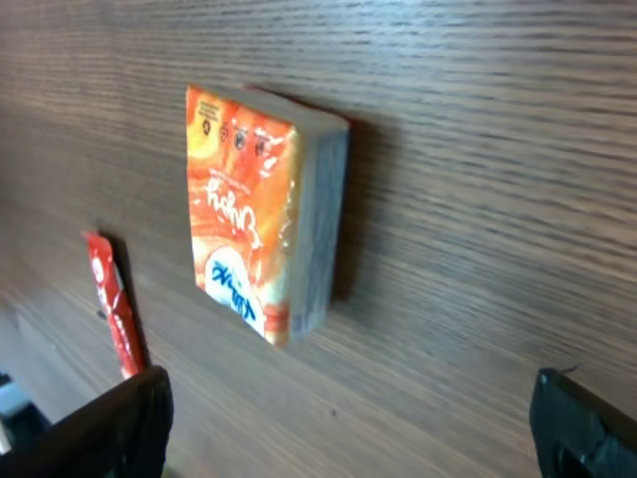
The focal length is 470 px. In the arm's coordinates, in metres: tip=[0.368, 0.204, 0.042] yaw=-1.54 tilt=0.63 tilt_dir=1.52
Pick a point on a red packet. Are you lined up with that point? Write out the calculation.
Red packet: pixel (115, 300)
Spot straight below the gripper: (458, 285)
Offset right in the picture ≈ -0.215 m
Offset up in the picture ≈ -0.083 m
Picture right, in the arm's axes = (cos(yaw), sin(yaw)) = (cos(-1.54), sin(-1.54)) = (0.031, -1.000)
Picture up, in the arm's axes = (-sin(yaw), cos(yaw)) = (1.000, 0.031)
Move = offset right * picture right + offset up * picture up = -0.215 * (0.031, -1.000) + (-0.083) * (1.000, 0.031) = (-0.090, 0.212) m
Target = tip + move = (0.368, 0.204) + (-0.090, 0.212) = (0.278, 0.416) m
Distance to move = sqrt((-0.090)^2 + 0.212^2) = 0.230 m
Lined up (within 0.02 m)? 0.230 >= 0.02, so no
